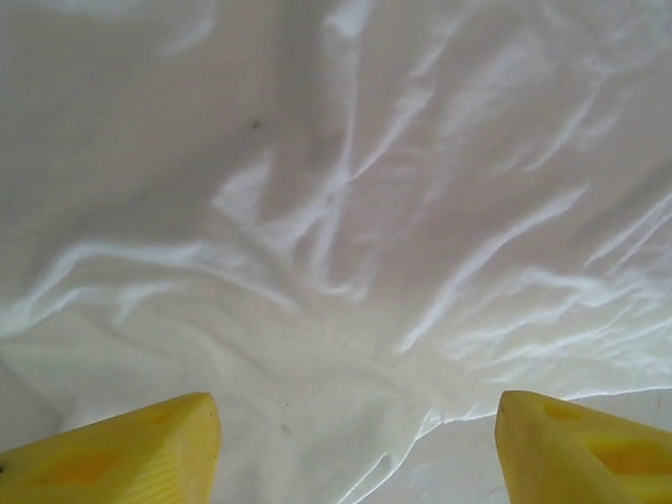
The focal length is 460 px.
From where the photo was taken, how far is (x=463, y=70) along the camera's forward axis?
204 mm

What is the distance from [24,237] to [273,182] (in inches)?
3.65

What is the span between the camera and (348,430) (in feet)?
0.841

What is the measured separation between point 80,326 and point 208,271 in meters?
0.054

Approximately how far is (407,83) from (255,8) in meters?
0.070

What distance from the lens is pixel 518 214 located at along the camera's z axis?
24.4 cm

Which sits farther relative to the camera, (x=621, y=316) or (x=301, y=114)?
(x=621, y=316)

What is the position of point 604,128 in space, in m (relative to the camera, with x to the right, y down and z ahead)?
(0.148, -0.068, 0.245)

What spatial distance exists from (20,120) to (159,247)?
0.063m

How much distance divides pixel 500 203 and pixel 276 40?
0.456ft

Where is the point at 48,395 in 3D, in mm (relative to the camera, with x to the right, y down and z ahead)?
(-118, 59, 190)

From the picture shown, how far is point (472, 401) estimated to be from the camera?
11.23 inches

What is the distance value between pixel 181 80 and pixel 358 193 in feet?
0.281

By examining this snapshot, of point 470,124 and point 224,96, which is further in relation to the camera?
point 470,124

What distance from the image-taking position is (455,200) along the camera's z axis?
227 millimetres

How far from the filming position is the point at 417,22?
18.9 centimetres

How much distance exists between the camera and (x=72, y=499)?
62 millimetres

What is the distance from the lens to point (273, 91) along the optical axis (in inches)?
7.03

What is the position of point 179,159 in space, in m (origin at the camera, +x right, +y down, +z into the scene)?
(-0.060, -0.035, 0.175)

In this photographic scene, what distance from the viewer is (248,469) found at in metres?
0.241

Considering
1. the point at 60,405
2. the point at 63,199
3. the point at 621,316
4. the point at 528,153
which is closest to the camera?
the point at 63,199

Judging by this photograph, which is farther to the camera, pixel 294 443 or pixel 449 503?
pixel 449 503

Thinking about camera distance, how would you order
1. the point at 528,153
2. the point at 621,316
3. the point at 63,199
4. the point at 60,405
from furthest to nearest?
the point at 621,316 → the point at 528,153 → the point at 60,405 → the point at 63,199
